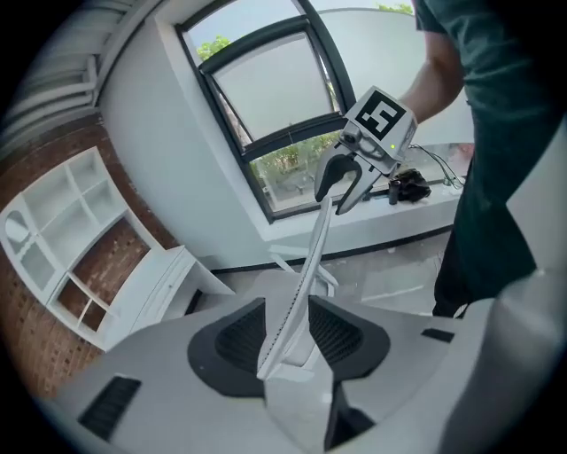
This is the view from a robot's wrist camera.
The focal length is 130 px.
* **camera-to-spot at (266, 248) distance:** 121.5 centimetres
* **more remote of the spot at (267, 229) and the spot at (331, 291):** The spot at (267, 229)
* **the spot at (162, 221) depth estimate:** 121.4 centimetres
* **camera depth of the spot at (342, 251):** 112.0 centimetres
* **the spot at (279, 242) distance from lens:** 113.8 centimetres
